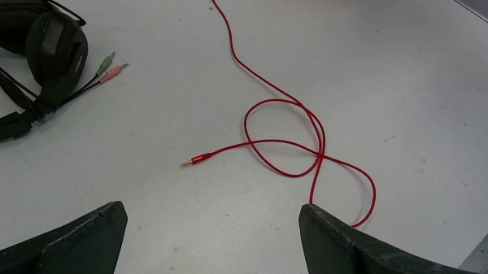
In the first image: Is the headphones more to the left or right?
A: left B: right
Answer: A
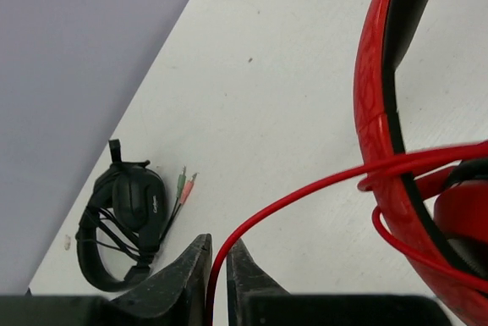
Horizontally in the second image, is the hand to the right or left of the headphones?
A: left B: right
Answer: B
